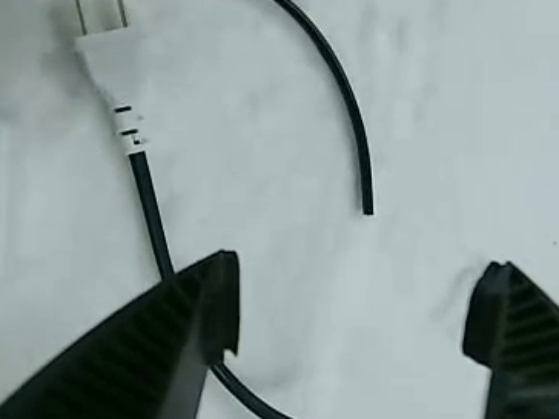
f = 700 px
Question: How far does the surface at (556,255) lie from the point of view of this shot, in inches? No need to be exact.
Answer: around 10in

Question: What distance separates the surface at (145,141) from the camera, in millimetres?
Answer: around 218mm

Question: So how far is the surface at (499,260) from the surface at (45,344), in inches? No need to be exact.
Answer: around 6in

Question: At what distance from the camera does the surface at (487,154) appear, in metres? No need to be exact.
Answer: around 0.25m

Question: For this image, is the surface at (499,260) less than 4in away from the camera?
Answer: no

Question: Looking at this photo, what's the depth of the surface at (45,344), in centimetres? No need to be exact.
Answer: around 22cm

